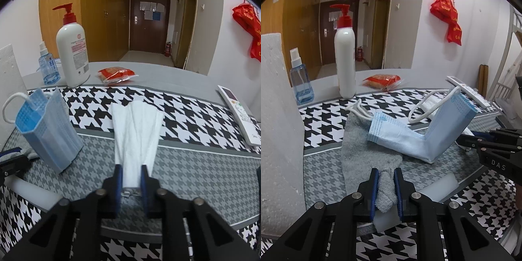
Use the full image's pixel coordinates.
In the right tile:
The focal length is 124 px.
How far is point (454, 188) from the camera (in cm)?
12.5
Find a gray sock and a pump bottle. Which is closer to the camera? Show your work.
Gray sock: pixel (364, 148), depth ≈ 14.1 cm
Pump bottle: pixel (344, 60), depth ≈ 17.5 cm
Depths: 14.1 < 17.5
Answer: gray sock
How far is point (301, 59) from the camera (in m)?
1.113
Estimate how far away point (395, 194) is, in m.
0.093
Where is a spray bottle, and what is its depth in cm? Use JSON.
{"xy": [300, 80], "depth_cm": 19.0}
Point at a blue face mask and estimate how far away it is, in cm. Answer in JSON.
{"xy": [417, 136], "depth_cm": 15.8}
